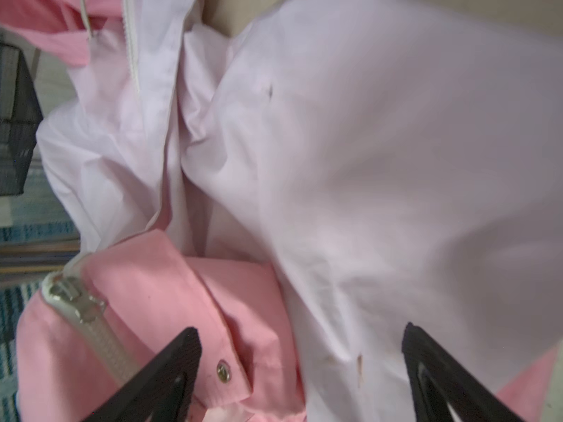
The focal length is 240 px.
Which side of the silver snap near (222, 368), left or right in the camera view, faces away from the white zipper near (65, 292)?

right

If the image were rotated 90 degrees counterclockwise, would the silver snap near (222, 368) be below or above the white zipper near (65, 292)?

above

